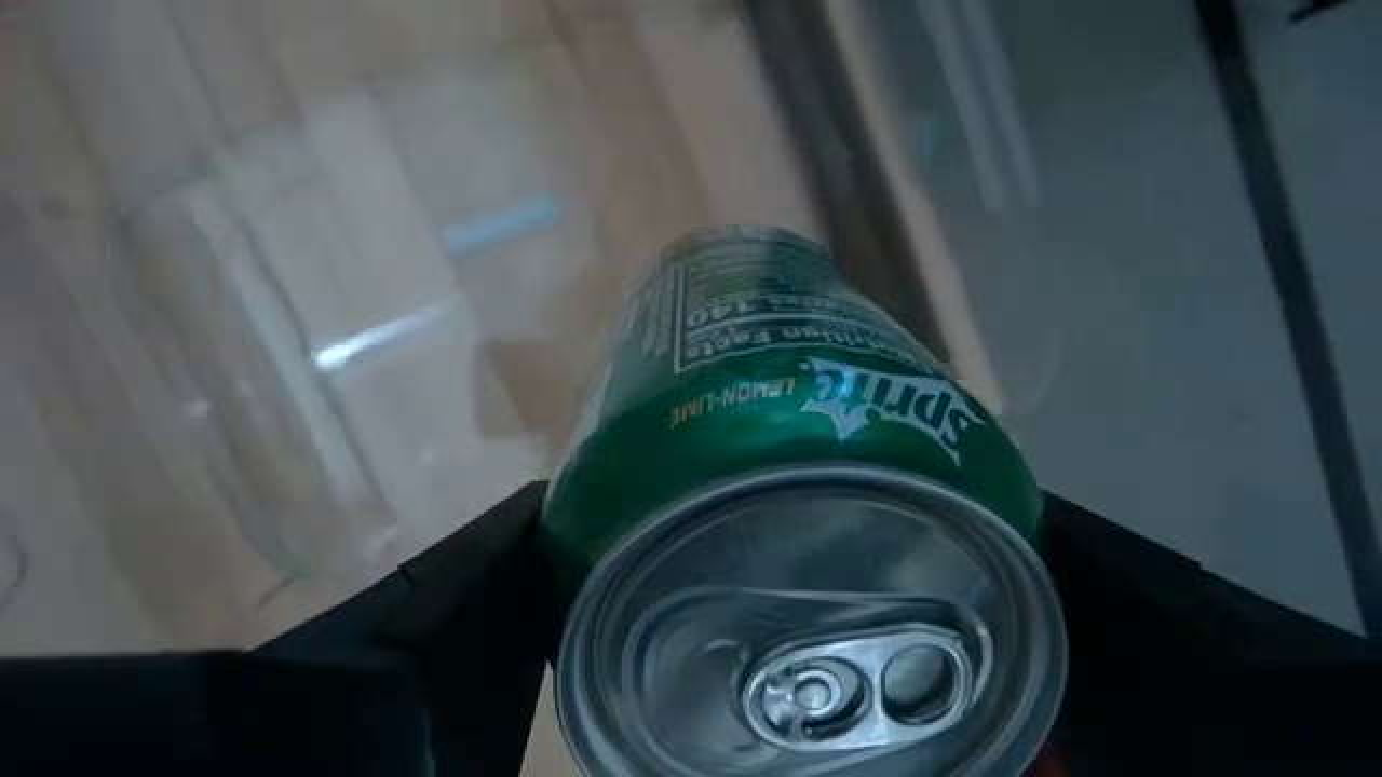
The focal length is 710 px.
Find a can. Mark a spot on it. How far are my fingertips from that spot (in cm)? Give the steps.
Where the fingertips would meet: at (766, 512), depth ~ 10.9 cm
Can: at (789, 525), depth ~ 7.0 cm
Forward = object depth - fingertip depth = 7.0 - 10.9 = -3.9 cm
Right of the fingertips ~ -0.1 cm
Down from the fingertips ~ -0.5 cm
Straight-line distance = sqrt(forward**2 + right**2 + down**2) = sqrt((-3.9)**2 + (-0.1)**2 + (-0.5)**2) = 3.9 cm
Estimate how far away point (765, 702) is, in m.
0.074
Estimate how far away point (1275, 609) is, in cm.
6.5
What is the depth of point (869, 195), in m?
0.261
